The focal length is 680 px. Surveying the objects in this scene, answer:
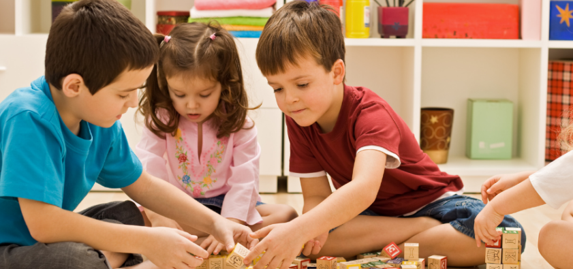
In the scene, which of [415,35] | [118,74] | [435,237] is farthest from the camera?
[415,35]

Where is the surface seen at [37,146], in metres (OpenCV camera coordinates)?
(-0.39, 0.02, 1.07)

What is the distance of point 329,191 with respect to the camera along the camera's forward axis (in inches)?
64.0

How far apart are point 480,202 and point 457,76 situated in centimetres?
135

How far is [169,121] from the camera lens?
1.68m

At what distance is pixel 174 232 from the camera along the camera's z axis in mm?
1124

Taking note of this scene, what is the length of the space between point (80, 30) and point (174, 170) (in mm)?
705

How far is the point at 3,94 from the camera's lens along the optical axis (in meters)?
2.32

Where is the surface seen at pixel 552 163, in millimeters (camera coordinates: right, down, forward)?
(489, 52, 1235)

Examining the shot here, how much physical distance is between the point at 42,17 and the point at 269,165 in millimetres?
1071

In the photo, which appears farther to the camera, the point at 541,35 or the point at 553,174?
the point at 541,35

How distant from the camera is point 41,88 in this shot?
3.79ft

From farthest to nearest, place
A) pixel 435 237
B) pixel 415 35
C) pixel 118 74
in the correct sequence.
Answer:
pixel 415 35 → pixel 435 237 → pixel 118 74

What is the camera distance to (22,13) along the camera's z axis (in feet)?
7.73

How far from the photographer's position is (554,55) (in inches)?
108

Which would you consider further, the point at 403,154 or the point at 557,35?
the point at 557,35

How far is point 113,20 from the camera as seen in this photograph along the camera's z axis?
1.11m

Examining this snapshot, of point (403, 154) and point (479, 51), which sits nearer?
point (403, 154)

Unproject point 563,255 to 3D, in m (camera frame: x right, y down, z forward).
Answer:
(0.52, 0.23, 1.27)

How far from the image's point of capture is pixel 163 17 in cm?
244

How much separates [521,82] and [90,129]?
2006 millimetres

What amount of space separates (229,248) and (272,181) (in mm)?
1114

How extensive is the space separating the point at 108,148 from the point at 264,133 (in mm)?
1143
